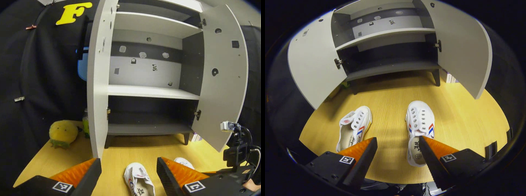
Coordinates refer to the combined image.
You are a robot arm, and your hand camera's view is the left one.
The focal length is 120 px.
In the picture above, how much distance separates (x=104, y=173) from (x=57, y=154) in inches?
9.72

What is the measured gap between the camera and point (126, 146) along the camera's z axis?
21.70 inches

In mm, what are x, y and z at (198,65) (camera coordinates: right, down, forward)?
(373, -207, 543)

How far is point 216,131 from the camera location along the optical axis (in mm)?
366

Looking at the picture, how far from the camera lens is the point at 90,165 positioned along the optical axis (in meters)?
0.112

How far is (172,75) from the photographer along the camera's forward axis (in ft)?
2.507

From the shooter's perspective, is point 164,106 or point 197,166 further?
point 164,106

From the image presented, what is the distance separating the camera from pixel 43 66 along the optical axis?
2.240 ft

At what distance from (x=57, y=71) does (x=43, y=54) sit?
0.225 meters

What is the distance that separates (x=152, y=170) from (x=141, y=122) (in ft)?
0.962

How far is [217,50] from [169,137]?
611mm

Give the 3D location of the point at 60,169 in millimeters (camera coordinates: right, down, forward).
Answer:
(-278, 316, 315)

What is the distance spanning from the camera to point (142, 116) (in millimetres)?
688

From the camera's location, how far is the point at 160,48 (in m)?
0.720

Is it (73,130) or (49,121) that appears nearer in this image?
(73,130)

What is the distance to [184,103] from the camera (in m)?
0.672

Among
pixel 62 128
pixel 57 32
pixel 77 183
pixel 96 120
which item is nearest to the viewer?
pixel 77 183
